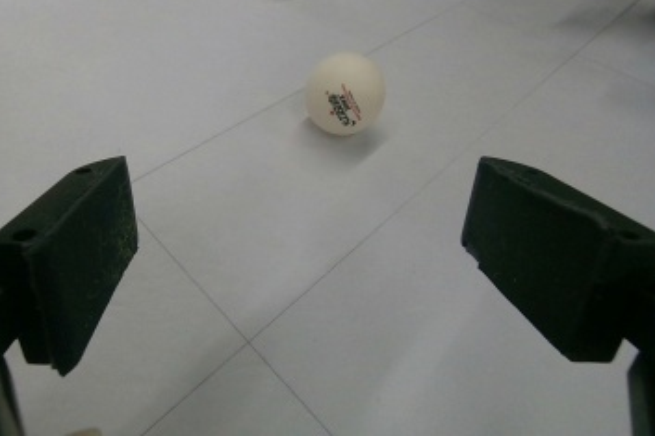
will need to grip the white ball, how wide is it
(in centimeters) 3.7 cm.
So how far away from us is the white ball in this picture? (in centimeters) 18.4 cm.
